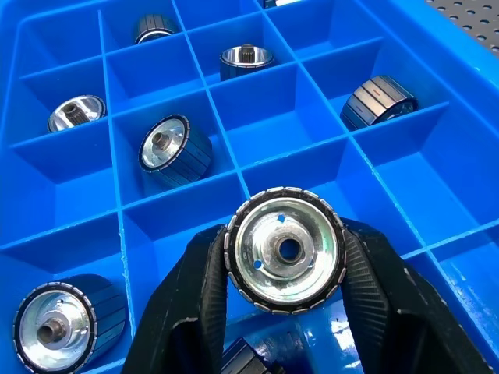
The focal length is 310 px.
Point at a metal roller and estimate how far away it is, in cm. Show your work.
Position in the image: (285, 250)
Endpoints: (282, 187), (286, 314)
Span in pixels = √((286 - 282)² + (314 - 187)²) = 127 px
True span ≈ 3.9 cm
Distance = focal length × true span / span in pixels = 310 × 3.9 / 127 = 9.5 cm
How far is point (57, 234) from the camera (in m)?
0.125
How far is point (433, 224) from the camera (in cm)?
14.6
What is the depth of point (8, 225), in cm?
12.9
